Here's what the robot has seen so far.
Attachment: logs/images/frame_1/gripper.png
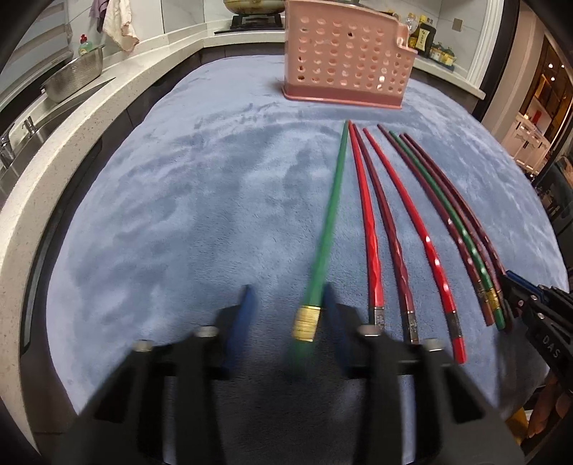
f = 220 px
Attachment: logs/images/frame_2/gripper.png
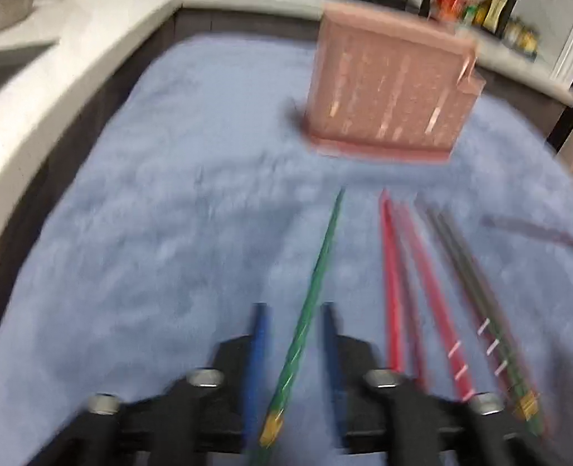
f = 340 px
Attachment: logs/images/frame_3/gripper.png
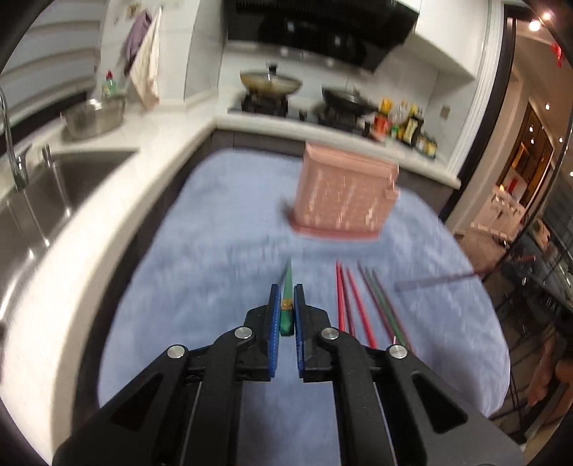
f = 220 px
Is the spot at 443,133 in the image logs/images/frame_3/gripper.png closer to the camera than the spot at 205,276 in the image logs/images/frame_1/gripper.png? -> No.
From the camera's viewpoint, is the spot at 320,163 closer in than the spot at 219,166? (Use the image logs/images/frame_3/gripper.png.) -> Yes.
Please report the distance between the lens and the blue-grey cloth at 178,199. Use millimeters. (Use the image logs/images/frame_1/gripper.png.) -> ~151 mm.
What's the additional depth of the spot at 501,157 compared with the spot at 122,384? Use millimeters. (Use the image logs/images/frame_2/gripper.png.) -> ~232 mm.
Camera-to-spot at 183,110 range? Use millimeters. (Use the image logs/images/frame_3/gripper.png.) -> ~695 mm.
